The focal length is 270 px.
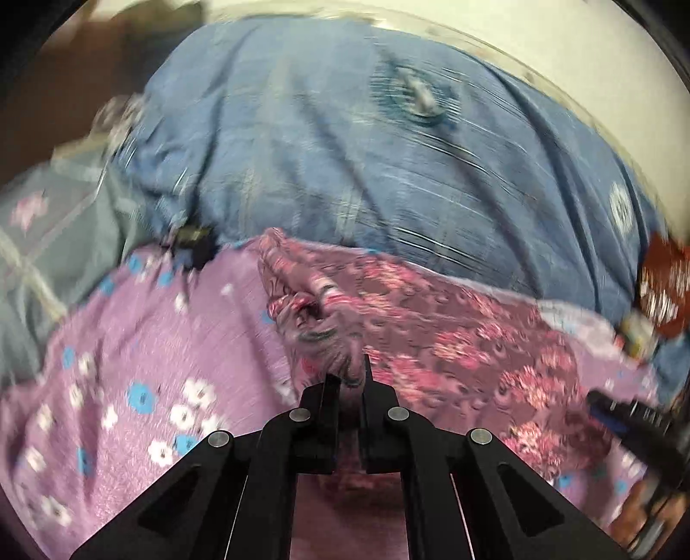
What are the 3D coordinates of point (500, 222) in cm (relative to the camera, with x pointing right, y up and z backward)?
(24.3, 11.0, -36.2)

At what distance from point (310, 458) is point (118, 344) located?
0.657ft

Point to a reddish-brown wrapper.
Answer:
[664,293]

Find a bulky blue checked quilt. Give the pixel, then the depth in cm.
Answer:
(367, 151), 33.1 cm

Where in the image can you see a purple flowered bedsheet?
(151, 345)

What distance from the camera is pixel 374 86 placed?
30.9 centimetres

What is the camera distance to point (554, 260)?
1.211 feet

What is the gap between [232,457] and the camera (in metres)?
0.061

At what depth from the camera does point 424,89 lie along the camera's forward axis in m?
0.307

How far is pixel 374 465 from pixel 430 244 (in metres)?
0.348

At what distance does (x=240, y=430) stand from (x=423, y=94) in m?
0.456

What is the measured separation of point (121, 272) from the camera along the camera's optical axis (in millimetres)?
219

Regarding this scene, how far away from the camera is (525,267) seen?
0.379 metres

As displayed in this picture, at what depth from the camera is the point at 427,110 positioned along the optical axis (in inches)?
12.52

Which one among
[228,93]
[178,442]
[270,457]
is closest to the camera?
[270,457]

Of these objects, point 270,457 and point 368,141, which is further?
point 368,141

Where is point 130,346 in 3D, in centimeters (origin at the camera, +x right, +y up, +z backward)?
(-17.2, -4.3, -16.0)

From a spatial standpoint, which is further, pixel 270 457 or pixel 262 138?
pixel 262 138

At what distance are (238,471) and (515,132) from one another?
1.709 feet

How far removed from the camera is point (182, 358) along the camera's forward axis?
176 mm
